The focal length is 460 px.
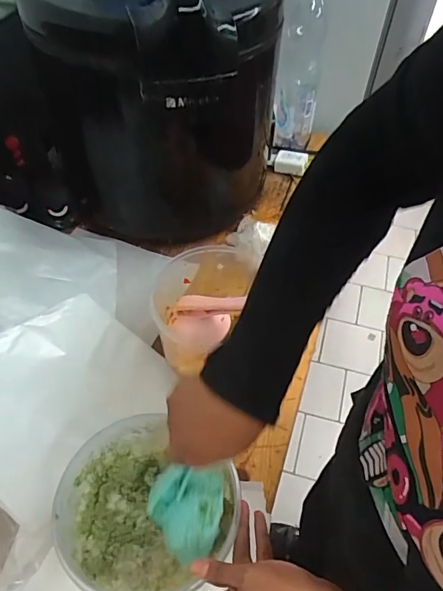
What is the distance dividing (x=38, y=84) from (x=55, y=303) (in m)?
0.372

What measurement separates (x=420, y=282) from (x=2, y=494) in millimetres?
490

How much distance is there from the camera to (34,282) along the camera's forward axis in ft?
2.290

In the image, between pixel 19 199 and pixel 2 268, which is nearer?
pixel 2 268

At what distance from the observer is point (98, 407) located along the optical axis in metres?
0.603

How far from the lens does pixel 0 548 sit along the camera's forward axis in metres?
0.467

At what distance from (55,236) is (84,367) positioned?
0.237 metres

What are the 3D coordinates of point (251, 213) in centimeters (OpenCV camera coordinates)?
(5.7, -15.2, 86.8)

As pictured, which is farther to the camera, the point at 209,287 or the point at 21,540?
the point at 209,287

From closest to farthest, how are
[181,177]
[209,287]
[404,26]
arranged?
[209,287] < [181,177] < [404,26]

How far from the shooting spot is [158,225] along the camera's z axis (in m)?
0.824

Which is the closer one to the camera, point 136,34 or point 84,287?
point 136,34

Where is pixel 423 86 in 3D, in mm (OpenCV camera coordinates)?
(137, -141, 317)

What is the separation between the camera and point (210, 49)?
0.577 m

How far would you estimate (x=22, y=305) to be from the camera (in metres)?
0.669

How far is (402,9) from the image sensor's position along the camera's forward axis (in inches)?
35.11

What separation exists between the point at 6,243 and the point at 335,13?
0.716 meters

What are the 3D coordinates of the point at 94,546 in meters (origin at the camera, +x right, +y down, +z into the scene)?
(-0.132, 0.261, 0.461)

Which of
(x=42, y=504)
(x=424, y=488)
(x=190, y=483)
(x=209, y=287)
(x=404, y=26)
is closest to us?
(x=424, y=488)

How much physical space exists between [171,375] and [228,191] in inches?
14.07

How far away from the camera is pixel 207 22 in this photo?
0.538 m

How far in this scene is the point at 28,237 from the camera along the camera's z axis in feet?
2.365

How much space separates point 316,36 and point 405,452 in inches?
34.04
